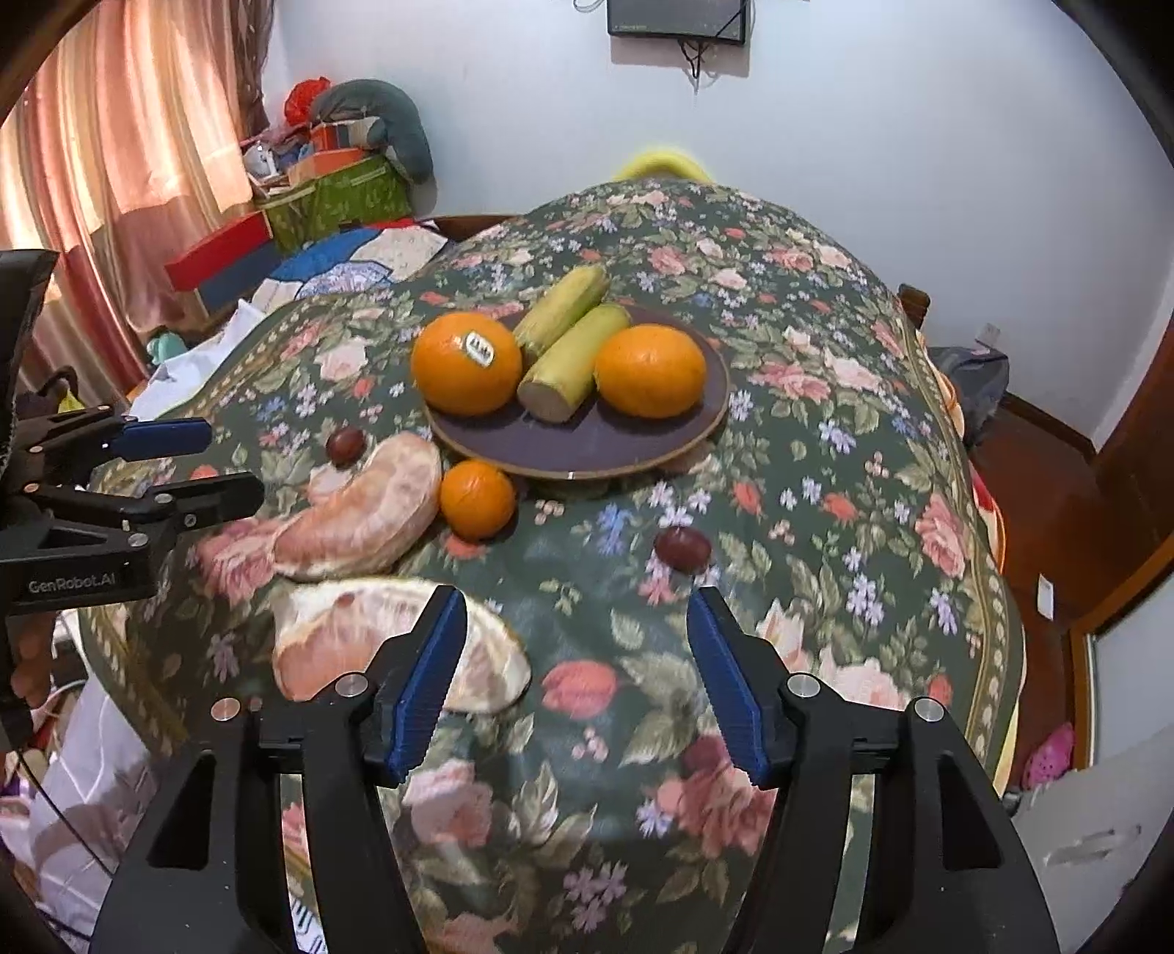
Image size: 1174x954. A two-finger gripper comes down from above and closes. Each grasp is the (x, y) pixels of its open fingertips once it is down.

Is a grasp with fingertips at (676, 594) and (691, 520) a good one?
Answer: Yes

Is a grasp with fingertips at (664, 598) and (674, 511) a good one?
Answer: Yes

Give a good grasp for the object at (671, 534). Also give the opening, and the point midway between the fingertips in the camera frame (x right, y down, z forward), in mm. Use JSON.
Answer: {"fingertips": [[671, 588], [685, 522]], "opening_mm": 38, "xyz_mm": [48, 30, 204]}

